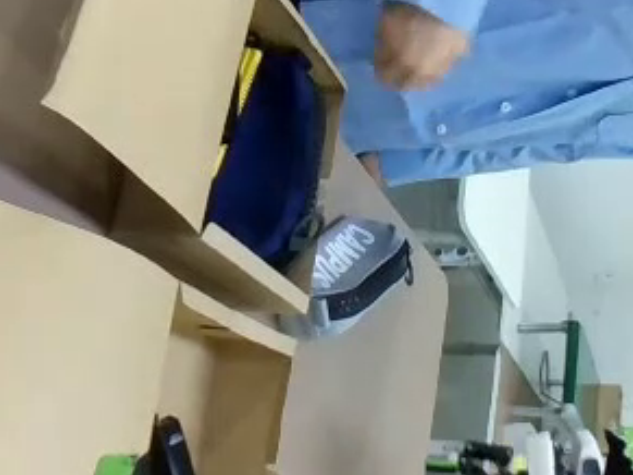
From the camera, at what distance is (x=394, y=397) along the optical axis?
1.12 meters

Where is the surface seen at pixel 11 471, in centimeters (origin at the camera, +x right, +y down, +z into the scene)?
(-16.3, 12.3, 38.7)

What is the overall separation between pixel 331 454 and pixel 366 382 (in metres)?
0.13

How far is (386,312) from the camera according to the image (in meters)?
1.08

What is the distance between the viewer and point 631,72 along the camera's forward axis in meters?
0.82

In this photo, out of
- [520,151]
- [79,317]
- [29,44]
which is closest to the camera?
[79,317]

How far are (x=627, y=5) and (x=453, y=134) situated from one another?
26.5 cm

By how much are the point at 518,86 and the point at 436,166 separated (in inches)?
7.49

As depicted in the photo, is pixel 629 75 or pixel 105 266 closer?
pixel 105 266

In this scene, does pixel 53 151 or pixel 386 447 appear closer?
pixel 53 151

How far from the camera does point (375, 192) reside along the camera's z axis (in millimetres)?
1050

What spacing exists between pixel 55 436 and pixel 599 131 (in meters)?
0.73

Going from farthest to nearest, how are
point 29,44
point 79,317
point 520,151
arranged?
point 520,151 > point 29,44 > point 79,317

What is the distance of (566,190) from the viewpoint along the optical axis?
326.4cm

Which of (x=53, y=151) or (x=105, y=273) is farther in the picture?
(x=53, y=151)

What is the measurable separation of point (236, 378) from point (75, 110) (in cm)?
35.0

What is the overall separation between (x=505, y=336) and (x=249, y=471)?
1530mm

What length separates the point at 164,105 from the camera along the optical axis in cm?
50.3

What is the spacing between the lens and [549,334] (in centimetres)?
241.6

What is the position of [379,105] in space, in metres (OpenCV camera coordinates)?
(0.075, -0.159, 0.940)

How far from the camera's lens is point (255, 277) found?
615mm

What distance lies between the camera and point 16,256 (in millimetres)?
406

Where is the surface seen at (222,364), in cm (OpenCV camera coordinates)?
(-8.5, 11.5, 70.8)
